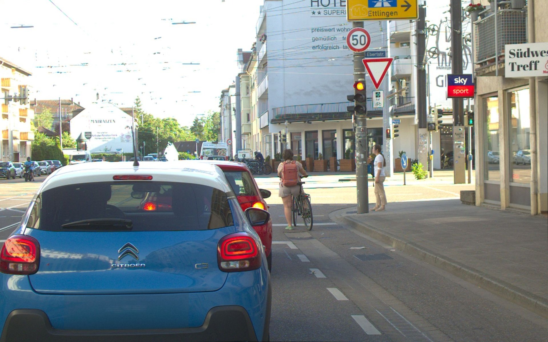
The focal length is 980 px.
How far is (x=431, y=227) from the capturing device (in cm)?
1789

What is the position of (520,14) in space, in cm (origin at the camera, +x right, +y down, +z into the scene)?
(482, -297, 1902)

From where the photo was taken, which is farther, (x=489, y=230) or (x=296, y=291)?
(x=489, y=230)

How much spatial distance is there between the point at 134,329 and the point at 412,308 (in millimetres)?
4855

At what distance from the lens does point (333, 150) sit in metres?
72.2

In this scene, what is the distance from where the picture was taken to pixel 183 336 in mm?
5543

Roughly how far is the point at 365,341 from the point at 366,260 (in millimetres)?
6197

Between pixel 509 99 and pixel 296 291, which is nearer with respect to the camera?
pixel 296 291

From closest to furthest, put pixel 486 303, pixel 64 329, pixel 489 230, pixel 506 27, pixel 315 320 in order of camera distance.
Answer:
pixel 64 329 → pixel 315 320 → pixel 486 303 → pixel 489 230 → pixel 506 27

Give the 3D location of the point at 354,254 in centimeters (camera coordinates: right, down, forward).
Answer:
(130, 135, 1532)

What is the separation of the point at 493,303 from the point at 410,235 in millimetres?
6575

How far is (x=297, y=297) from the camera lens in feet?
34.9

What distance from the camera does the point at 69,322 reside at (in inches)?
217

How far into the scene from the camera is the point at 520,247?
13871mm

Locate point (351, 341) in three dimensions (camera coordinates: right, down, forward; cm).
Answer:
(66, 143, 813)

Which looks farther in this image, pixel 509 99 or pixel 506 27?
pixel 509 99

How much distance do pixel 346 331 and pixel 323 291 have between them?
8.13 feet

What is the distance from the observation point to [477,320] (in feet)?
29.4

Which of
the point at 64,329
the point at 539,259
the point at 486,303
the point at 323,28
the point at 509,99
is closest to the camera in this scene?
the point at 64,329

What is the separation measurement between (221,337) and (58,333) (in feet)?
3.00

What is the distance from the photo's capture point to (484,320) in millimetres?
8960

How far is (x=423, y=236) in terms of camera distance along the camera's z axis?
53.9 ft

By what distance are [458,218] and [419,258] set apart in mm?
5587
